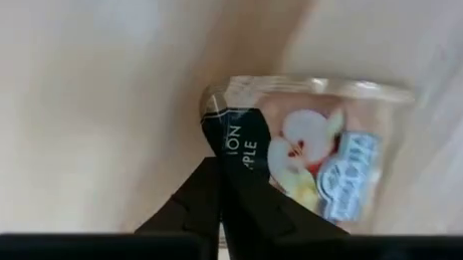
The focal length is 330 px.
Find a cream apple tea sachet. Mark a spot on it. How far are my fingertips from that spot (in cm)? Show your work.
Where the fingertips would meet: at (222, 171), depth ≈ 11.0 cm
Cream apple tea sachet: at (302, 126), depth ≈ 10.2 cm
Ahead = object depth − fingertip depth = 10.2 − 11.0 = -0.8 cm
Right of the fingertips ≈ 2.4 cm
Down from the fingertips ≈ -1.5 cm
Straight-line distance = √(ahead² + right² + down²) = √((-0.8)² + 2.4² + (-1.5)²) = 2.9 cm
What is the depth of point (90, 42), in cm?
9.7
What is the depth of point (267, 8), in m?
0.09
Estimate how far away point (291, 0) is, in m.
0.09
